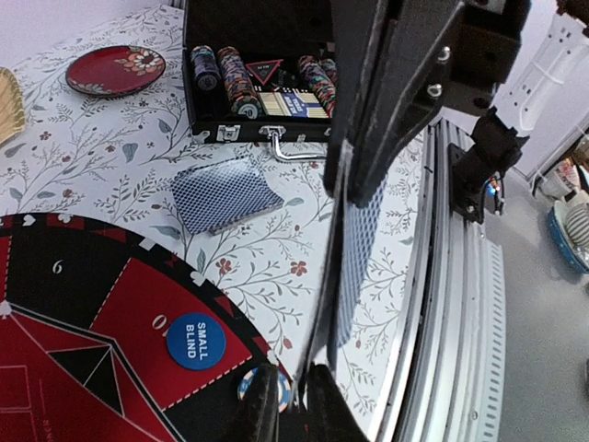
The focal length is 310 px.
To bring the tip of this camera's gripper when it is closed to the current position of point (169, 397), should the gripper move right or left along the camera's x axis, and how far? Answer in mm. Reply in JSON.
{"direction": "left", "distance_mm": 94}

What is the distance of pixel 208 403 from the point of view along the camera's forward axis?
207mm

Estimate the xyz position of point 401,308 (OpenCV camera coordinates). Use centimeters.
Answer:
(11.8, 9.9, 31.5)

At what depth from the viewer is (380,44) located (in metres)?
0.09

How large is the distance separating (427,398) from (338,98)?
0.983 ft

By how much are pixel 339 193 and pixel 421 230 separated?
0.34 m

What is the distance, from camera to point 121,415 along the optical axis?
7.03 inches

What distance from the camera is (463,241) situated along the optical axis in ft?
1.35

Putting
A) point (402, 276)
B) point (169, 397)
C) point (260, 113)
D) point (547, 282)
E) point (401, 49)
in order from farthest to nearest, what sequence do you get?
1. point (547, 282)
2. point (260, 113)
3. point (402, 276)
4. point (169, 397)
5. point (401, 49)

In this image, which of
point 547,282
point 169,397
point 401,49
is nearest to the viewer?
point 401,49

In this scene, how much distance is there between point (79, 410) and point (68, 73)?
0.44 metres

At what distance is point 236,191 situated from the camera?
0.31 metres

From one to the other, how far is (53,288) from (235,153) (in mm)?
253

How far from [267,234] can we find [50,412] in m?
0.26

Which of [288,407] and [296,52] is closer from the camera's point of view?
[288,407]

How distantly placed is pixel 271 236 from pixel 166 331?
0.14 metres

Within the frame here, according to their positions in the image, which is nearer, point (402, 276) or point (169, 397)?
point (169, 397)

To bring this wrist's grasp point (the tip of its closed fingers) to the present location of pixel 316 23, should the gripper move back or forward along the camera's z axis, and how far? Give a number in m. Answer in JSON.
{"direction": "forward", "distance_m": 0.036}

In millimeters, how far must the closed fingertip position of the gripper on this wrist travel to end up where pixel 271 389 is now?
19

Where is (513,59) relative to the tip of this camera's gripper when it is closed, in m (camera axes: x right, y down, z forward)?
(0.091, -0.117, 0.003)

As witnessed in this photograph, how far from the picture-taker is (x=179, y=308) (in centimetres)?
24.4

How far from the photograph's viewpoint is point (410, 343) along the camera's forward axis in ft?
0.96

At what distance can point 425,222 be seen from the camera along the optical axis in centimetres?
40.9

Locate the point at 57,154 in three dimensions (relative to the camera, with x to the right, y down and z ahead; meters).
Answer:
(-0.275, -0.074, 0.292)

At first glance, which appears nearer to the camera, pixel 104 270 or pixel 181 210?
pixel 104 270

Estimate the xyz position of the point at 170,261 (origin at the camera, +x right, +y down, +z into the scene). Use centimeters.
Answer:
(-11.0, 4.0, 26.7)

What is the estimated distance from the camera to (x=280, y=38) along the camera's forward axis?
1.667 ft
